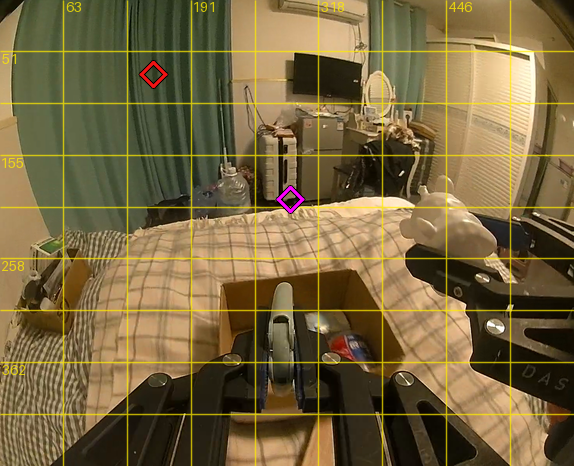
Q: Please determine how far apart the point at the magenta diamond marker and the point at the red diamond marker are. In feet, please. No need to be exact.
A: 6 ft.
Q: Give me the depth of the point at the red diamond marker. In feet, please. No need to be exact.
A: 5 ft.
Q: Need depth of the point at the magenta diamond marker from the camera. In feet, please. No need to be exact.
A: 7 ft.
